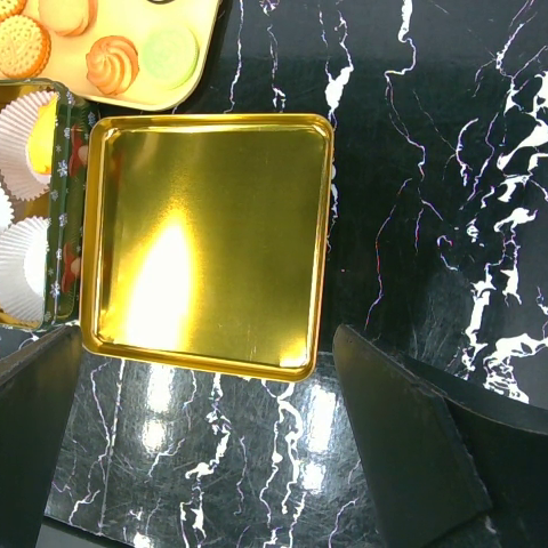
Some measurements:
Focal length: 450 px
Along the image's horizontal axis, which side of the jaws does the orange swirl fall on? left
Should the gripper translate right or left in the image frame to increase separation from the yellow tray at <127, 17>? right
